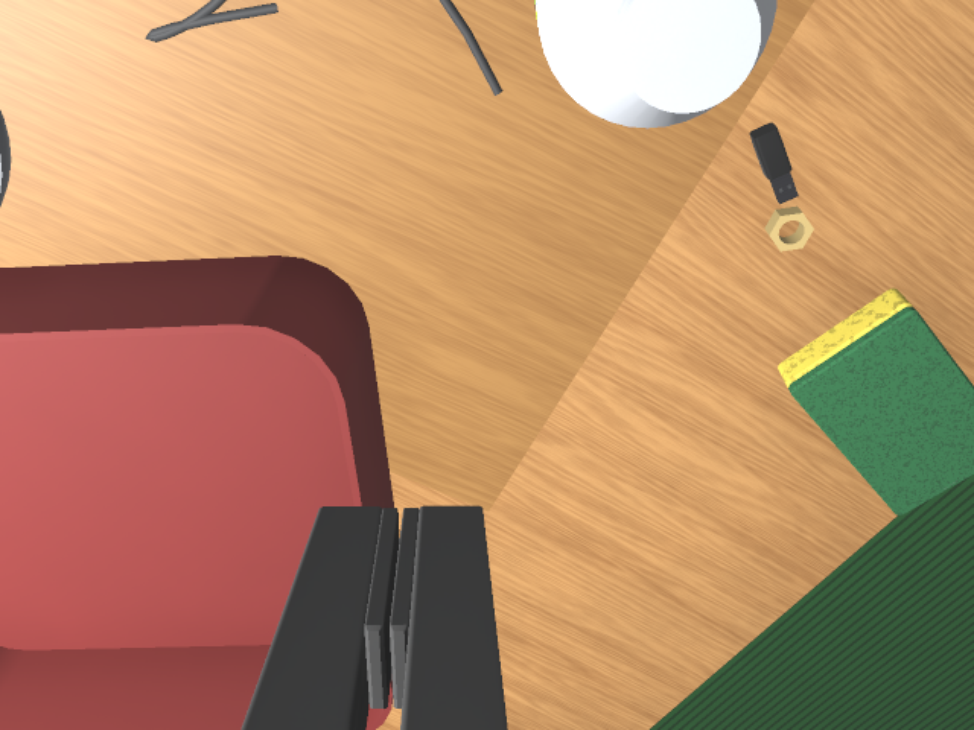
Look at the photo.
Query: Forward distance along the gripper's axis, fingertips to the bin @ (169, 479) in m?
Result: approximately 0.280 meters
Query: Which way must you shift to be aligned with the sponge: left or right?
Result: right
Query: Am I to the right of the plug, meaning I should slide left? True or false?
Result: false
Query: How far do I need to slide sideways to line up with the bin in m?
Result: left: 0.144 meters
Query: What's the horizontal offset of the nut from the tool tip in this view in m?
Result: right: 0.149 meters
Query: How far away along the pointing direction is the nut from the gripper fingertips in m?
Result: approximately 0.253 meters
